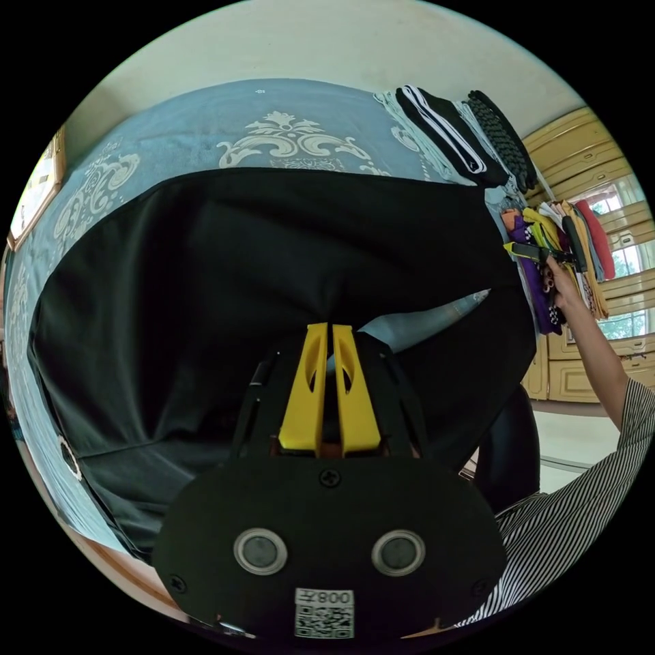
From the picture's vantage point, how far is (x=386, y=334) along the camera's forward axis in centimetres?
26.9

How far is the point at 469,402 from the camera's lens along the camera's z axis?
12.15 inches

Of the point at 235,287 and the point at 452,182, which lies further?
the point at 452,182

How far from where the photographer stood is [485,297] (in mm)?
367

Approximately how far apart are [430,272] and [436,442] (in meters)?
0.301

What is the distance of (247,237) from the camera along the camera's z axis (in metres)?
0.227

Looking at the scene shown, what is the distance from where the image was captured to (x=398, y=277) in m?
0.271

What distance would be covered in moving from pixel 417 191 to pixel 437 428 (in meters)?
0.476

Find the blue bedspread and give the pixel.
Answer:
[205, 129]

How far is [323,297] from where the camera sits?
0.232 m

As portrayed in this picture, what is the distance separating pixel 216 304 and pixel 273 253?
0.320 feet

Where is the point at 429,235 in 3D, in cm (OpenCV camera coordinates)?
(19.2, -18.7, 31.1)

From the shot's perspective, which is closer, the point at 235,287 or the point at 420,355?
the point at 235,287

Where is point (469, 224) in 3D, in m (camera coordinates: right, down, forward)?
(0.364, -0.280, 0.372)

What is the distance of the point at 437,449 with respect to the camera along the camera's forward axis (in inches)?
10.87

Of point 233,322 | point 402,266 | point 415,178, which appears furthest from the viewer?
point 415,178

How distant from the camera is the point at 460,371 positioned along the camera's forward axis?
304mm

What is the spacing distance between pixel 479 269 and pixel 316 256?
40.0 cm

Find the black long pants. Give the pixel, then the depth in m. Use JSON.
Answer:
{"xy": [273, 259], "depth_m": 0.232}
